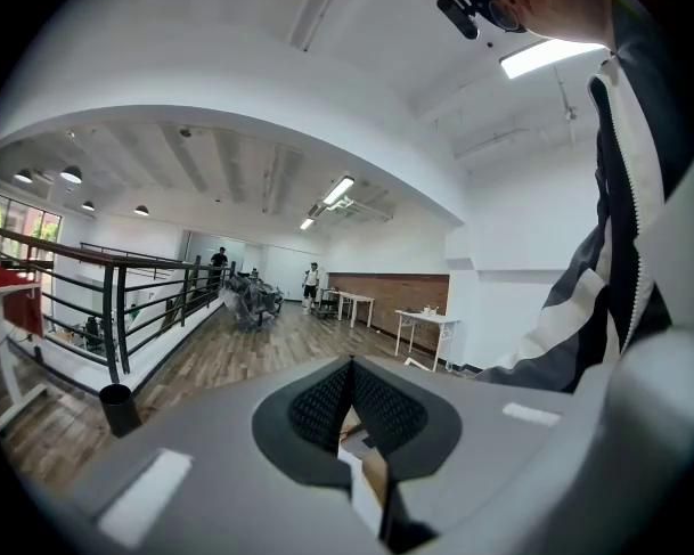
Question: What depth would a depth sensor at the camera report for the spot at pixel (430, 319)?
Answer: approx. 2.10 meters

Question: Okay, the spot at pixel (339, 253) versus the spot at pixel (459, 347): which one's closer to the camera?
Answer: the spot at pixel (459, 347)

Question: Distance of the spot at pixel (474, 288) from the lens?
Answer: approx. 2.09 meters

Question: Give me the depth of the spot at pixel (277, 333).
Answer: approx. 2.91 meters

Question: Where along the depth axis is the spot at pixel (401, 280), counting from the camera?
Answer: approx. 3.58 meters

Question: How far off is the spot at pixel (459, 347) from the spot at pixel (339, 253)?
Answer: approx. 4.80 meters

